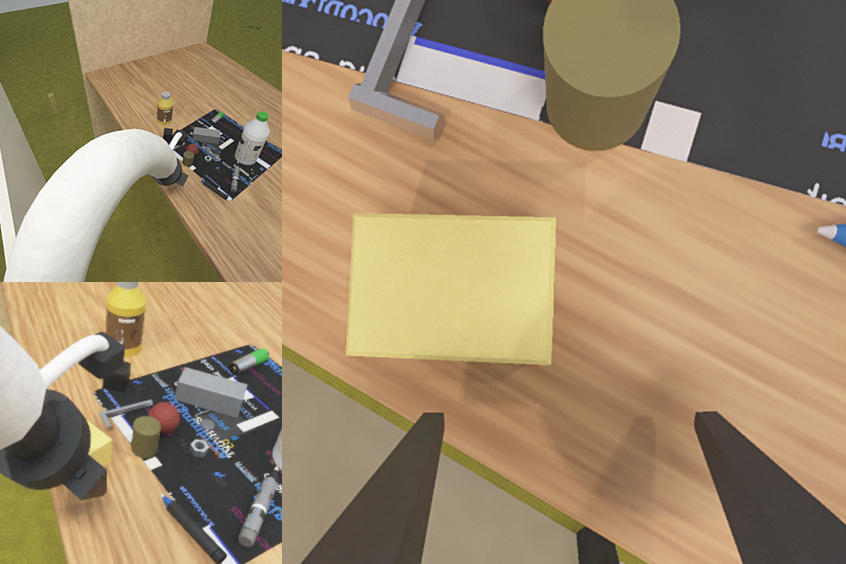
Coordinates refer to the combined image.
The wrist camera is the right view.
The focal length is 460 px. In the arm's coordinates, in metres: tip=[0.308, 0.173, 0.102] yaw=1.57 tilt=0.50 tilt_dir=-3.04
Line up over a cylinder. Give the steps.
Cylinder: at (606, 66)
Spot straight below the gripper: (566, 397)
Error right in the picture ≈ 0.009 m
Error up in the picture ≈ 0.085 m
Picture right, in the arm's axes = (cos(yaw), sin(yaw)) = (cos(1.57), sin(1.57)) = (0.001, 1.000)
Picture up, in the arm's axes = (-sin(yaw), cos(yaw)) = (-1.000, 0.001)
Move = error right × picture right + error up × picture up = 0.009 × (0.001, 1.000) + 0.085 × (-1.000, 0.001) = (-0.085, 0.009) m
Goal = tip + move = (0.308, 0.173) + (-0.085, 0.009) = (0.223, 0.182) m
Distance to move = √((-0.085)² + 0.009²) = 0.085 m
Lined up already (within 0.02 m)? 0.085 ≥ 0.02, so no
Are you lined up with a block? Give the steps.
Block: at (453, 288)
Spot straight below the gripper: (566, 397)
Error right in the picture ≈ -0.028 m
Error up in the picture ≈ 0.033 m
Picture right, in the arm's axes = (cos(yaw), sin(yaw)) = (cos(1.57), sin(1.57)) = (0.001, 1.000)
Picture up, in the arm's axes = (-sin(yaw), cos(yaw)) = (-1.000, 0.001)
Move = error right × picture right + error up × picture up = -0.028 × (0.001, 1.000) + 0.033 × (-1.000, 0.001) = (-0.033, -0.028) m
Goal = tip + move = (0.308, 0.173) + (-0.033, -0.028) = (0.275, 0.145) m
Distance to move = √((-0.033)² + (-0.028)²) = 0.043 m
Lined up (within 0.02 m)? 0.043 ≥ 0.02, so no
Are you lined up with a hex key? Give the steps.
Hex key: at (383, 74)
Spot straight below the gripper: (566, 397)
Error right in the picture ≈ -0.057 m
Error up in the picture ≈ 0.102 m
Picture right, in the arm's axes = (cos(yaw), sin(yaw)) = (cos(1.57), sin(1.57)) = (0.001, 1.000)
Picture up, in the arm's axes = (-sin(yaw), cos(yaw)) = (-1.000, 0.001)
Move = error right × picture right + error up × picture up = -0.057 × (0.001, 1.000) + 0.102 × (-1.000, 0.001) = (-0.102, -0.057) m
Goal = tip + move = (0.308, 0.173) + (-0.102, -0.057) = (0.206, 0.116) m
Distance to move = √((-0.102)² + (-0.057)²) = 0.117 m
Lined up (within 0.02 m)? 0.117 ≥ 0.02, so no
